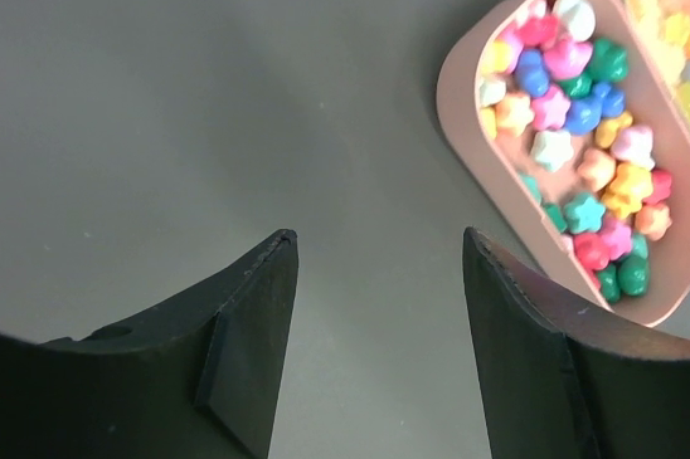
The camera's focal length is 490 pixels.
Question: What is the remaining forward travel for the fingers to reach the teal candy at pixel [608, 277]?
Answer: 5.9 cm

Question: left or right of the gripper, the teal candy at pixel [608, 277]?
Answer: right

